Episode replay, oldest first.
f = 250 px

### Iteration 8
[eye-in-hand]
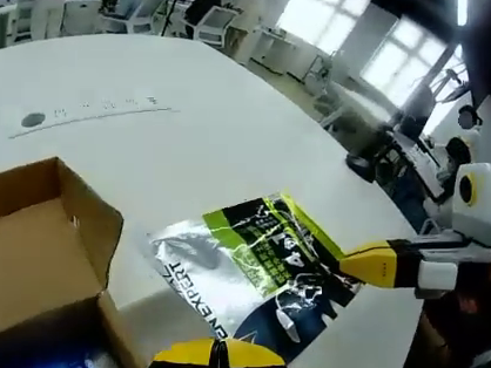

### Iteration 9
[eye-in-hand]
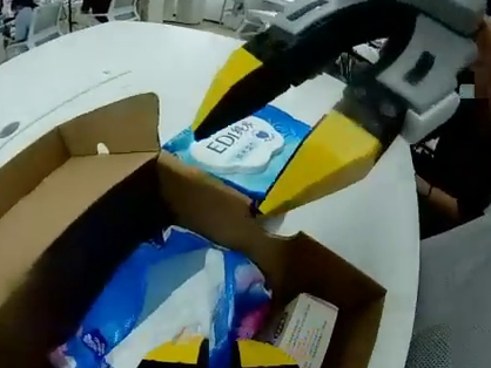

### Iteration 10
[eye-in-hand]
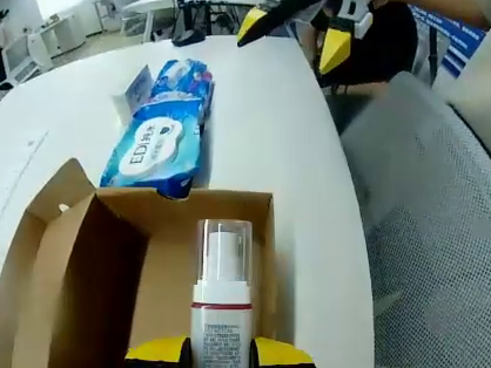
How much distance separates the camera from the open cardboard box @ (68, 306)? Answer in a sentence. In camera coordinates, the open cardboard box @ (68, 306) has a depth of 5.3 inches.
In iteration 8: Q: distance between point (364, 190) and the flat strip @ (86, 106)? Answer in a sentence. A string stretched from point (364, 190) to the flat strip @ (86, 106) would measure 23.3 inches.
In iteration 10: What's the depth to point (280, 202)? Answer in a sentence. The distance from the camera to point (280, 202) comes out to 11.5 inches.
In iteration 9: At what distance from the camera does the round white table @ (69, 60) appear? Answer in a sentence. From the lens, the round white table @ (69, 60) is about 17.2 inches away.
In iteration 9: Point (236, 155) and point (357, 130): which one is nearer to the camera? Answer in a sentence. In the depth comparison of point (236, 155) and point (357, 130), the closer one is point (357, 130).
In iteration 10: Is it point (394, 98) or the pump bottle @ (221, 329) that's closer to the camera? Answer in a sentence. From the camera's viewpoint, the closer of point (394, 98) and the pump bottle @ (221, 329) is the pump bottle @ (221, 329).
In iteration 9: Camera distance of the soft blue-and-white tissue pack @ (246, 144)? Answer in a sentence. From where the picture was taken, the soft blue-and-white tissue pack @ (246, 144) is about 9.5 inches away.
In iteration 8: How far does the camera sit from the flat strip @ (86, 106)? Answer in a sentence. The camera depth at the flat strip @ (86, 106) is 13.0 inches.
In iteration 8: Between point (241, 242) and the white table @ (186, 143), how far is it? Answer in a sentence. Going straight from the white table @ (186, 143) to point (241, 242) covers 9.0 inches.
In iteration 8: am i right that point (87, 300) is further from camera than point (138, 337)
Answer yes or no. no
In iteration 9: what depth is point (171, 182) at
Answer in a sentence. In camera coordinates, point (171, 182) has a depth of 5.5 inches.
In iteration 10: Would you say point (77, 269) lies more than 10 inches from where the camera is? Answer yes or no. no
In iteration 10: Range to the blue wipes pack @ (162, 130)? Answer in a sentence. In camera coordinates, the blue wipes pack @ (162, 130) has a depth of 12.2 inches.
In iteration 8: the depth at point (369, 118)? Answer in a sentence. From the lens, point (369, 118) is about 67.0 inches away.
